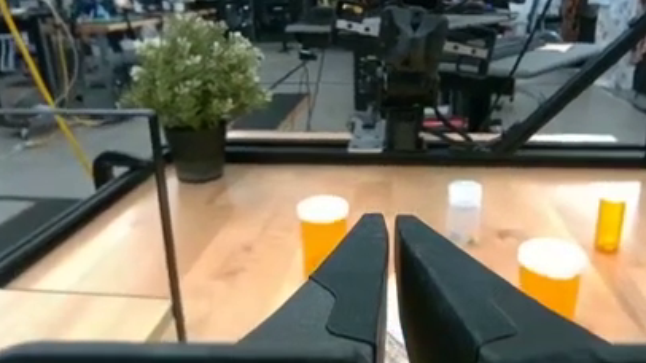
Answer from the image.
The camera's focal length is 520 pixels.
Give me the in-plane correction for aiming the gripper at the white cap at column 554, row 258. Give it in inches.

right: 5.5, down: 5.4

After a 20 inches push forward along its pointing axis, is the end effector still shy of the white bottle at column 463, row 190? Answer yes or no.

no

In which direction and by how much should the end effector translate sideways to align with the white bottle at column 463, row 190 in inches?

right: 4.4

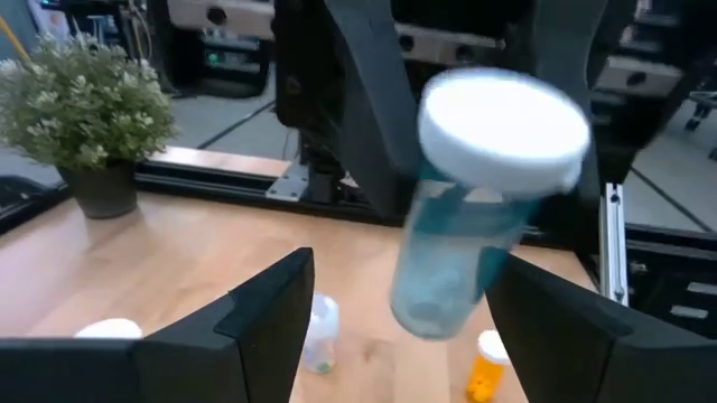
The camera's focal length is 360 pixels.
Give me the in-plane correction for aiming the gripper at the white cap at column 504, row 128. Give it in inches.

right: 0.4, up: 1.9

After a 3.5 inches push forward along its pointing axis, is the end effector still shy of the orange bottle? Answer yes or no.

yes

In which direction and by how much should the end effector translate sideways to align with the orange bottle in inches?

right: 3.4

